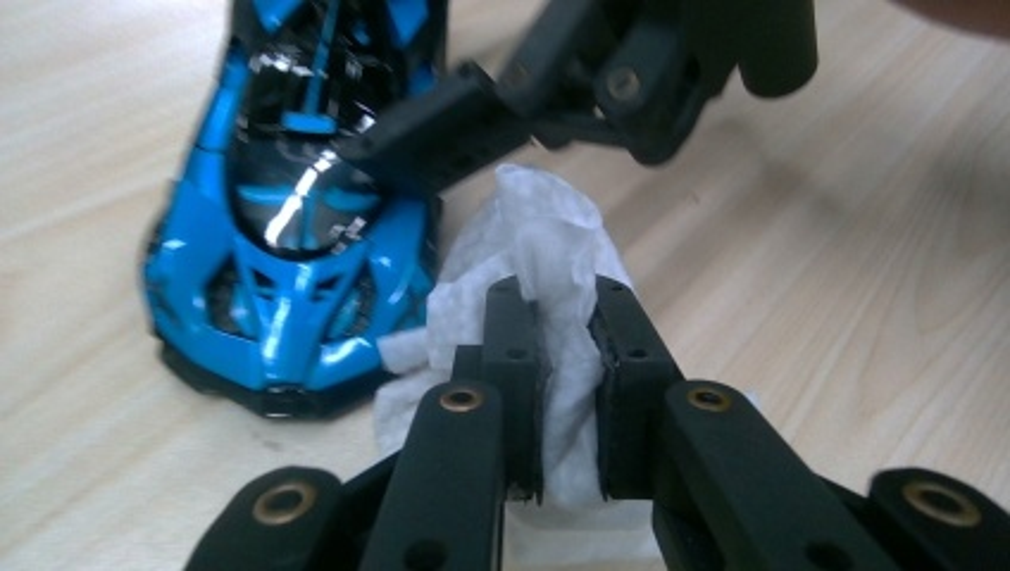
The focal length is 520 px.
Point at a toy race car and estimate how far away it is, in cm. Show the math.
Position in the image: (289, 262)
Edge pixels: (173, 198), (435, 212)
Size in the image = sqrt((435 - 173)^2 + (212 - 198)^2) = 262 px
Real size: about 6.3 cm
Depth = focal length * real size / size in the image = 520 * 6.3 / 262 = 12.5 cm
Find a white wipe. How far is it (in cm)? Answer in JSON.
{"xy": [534, 239], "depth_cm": 8.7}
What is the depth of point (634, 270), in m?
0.162
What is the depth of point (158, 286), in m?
0.115
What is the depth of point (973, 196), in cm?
19.8
